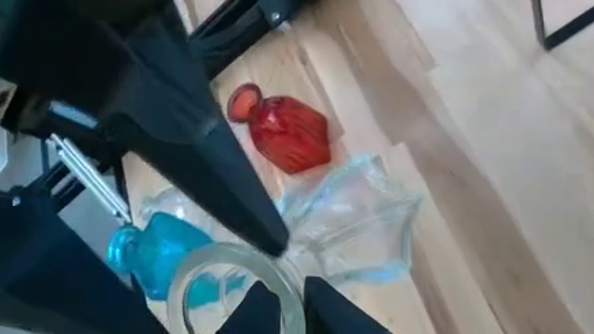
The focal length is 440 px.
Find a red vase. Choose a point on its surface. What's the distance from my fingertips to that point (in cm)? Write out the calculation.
Where the fingertips would meet: pixel (290, 298), depth ≈ 10.9 cm
Red vase: pixel (288, 126), depth ≈ 40.5 cm
Ahead = object depth − fingertip depth = 40.5 − 10.9 = 29.6 cm
Right of the fingertips ≈ 2.6 cm
Down from the fingertips ≈ -10.7 cm
Total distance = √(ahead² + right² + down²) = √(29.6² + 2.6² + (-10.7)²) = 31.6 cm
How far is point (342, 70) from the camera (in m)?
0.453
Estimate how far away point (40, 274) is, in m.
0.132
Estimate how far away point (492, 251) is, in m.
0.334
